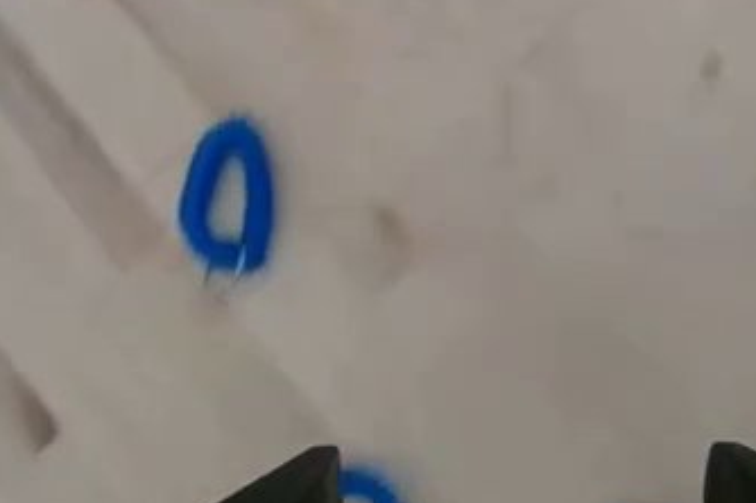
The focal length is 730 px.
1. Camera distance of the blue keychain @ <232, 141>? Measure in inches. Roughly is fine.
11
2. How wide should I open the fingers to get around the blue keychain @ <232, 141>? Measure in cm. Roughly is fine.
4
